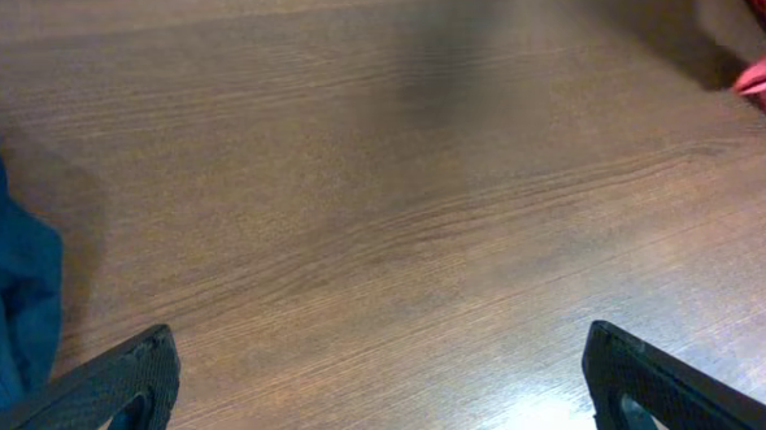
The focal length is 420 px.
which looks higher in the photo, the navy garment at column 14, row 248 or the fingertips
the navy garment at column 14, row 248
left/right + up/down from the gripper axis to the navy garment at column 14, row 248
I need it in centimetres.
left 24.3 centimetres, then down 7.9 centimetres
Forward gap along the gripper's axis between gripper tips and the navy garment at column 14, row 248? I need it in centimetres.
16.0 centimetres
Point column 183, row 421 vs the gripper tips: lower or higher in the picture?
lower
